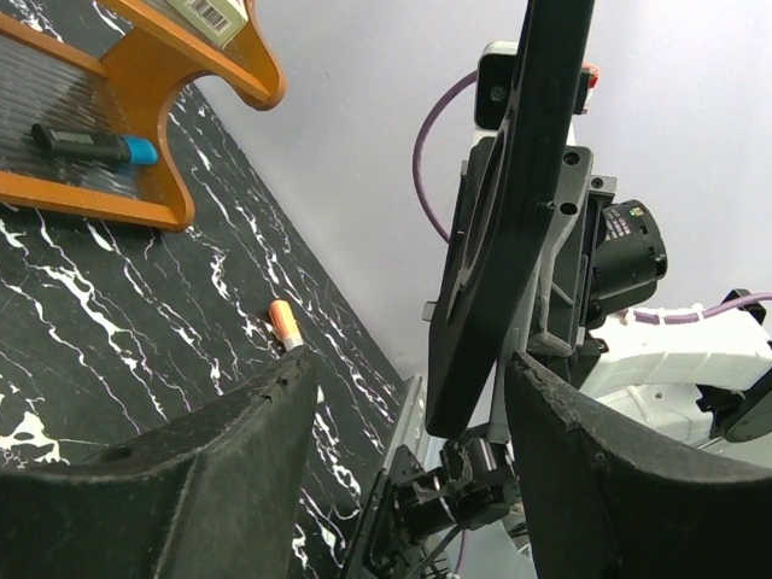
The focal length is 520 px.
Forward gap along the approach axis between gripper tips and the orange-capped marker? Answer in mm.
Roughly 244 mm.
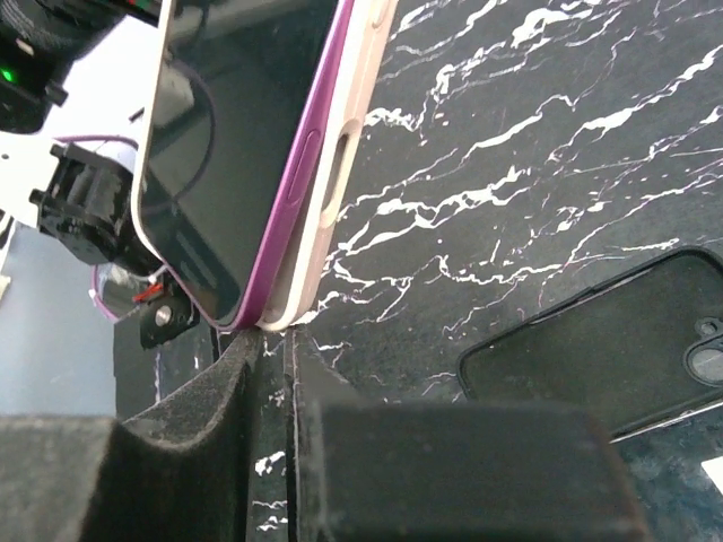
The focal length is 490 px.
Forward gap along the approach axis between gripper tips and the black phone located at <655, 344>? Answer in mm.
Roughly 52 mm.
